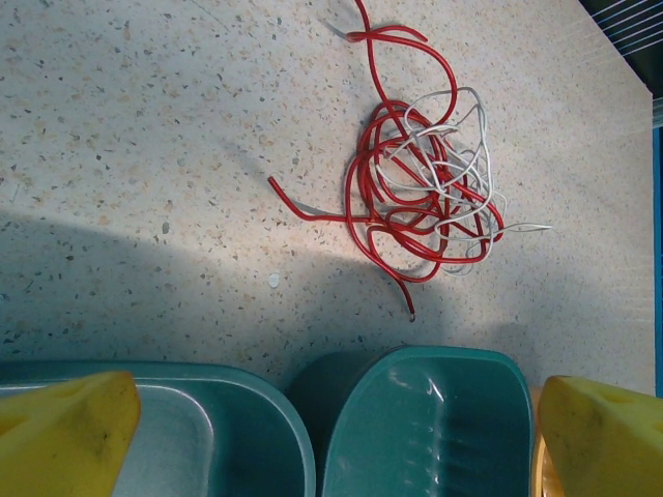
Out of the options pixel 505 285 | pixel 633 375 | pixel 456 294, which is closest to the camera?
pixel 456 294

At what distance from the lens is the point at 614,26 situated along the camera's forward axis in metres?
0.550

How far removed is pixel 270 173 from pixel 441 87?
0.594ft

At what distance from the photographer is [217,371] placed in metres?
0.136

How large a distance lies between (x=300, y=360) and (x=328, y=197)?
10.0cm

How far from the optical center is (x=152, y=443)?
0.585 ft

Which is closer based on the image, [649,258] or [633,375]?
[633,375]

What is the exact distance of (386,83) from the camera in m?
0.288

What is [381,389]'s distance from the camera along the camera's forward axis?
26.1 cm

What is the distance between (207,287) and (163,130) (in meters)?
0.079

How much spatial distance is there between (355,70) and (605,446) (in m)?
0.255

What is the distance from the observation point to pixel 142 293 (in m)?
0.184

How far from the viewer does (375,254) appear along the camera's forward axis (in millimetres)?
268

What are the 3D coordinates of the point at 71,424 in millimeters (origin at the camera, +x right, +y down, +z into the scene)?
(-47, 32, 73)

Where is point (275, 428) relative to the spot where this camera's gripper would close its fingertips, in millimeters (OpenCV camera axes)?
(-24, 37, 66)

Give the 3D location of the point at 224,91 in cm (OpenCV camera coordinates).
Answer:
(-5.7, -8.3, 21.4)

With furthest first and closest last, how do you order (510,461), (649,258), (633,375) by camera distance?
(649,258)
(633,375)
(510,461)

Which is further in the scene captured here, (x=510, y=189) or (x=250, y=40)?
(x=510, y=189)

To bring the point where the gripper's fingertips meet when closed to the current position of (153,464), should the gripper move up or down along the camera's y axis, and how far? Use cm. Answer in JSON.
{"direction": "down", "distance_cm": 6.2}

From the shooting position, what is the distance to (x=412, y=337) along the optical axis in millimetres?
288

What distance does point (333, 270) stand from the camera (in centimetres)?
25.0

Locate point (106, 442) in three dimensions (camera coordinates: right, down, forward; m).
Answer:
(-0.047, 0.041, 0.083)

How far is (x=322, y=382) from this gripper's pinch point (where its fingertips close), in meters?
0.111

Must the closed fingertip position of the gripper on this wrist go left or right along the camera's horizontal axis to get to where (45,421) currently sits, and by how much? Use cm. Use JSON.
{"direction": "left", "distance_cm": 5.0}

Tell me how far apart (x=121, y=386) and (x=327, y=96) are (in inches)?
8.43

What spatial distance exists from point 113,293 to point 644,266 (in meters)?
0.698

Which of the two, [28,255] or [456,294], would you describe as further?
[456,294]
